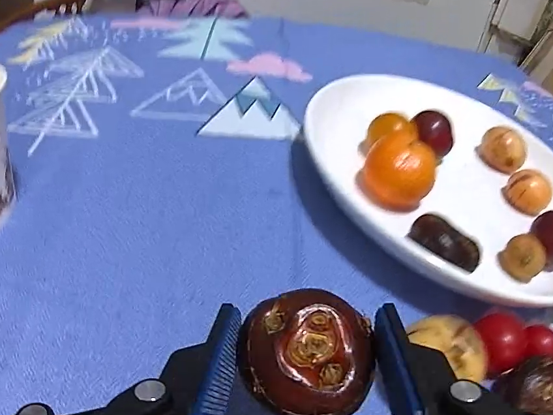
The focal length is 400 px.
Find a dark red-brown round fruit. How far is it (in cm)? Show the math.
Position in the image: (433, 126)
Opposite edges: (418, 113), (452, 147)
Apparent size = sqrt((452 - 418)^2 + (147 - 113)^2) = 48 px
Real size: about 3.7 cm
Distance = focal length * real size / apparent size = 400 * 3.7 / 48 = 30.8 cm
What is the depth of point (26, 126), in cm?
25.4
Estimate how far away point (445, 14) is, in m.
1.30
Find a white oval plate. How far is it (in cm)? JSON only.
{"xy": [466, 197], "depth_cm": 28.9}
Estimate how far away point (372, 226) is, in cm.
20.1
